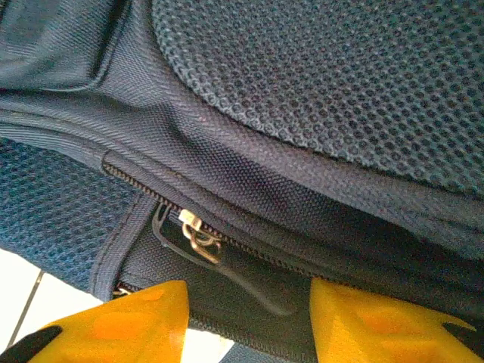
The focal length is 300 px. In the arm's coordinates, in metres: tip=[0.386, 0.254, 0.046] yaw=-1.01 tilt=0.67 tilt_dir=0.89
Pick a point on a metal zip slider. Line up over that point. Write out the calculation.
Metal zip slider: at (198, 233)
Going straight down, the gripper lands at: (248, 294)
Offset right in the image ≈ -0.013 m
Offset up in the image ≈ 0.019 m
Image right, in the arm's axes = (cos(yaw), sin(yaw)) = (cos(-1.01), sin(-1.01)) = (0.532, -0.847)
Image up, in the arm's axes = (-sin(yaw), cos(yaw)) = (0.847, 0.532)
Move = offset right × image right + offset up × image up = -0.013 × (0.532, -0.847) + 0.019 × (0.847, 0.532) = (0.009, 0.021) m
Goal = tip + move = (0.386, 0.254) + (0.009, 0.021) = (0.395, 0.275) m
Length of the move = √(0.009² + 0.021²) = 0.023 m
Lined up to begin with (within 0.02 m)? 0.023 ≥ 0.02, so no
